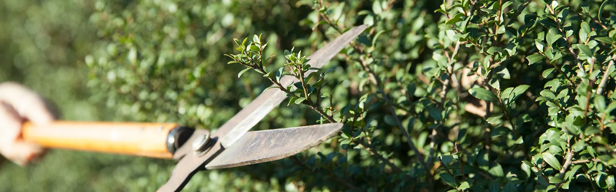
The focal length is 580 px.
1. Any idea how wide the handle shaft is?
3.5 centimeters
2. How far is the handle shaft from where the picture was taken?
67.5 centimeters
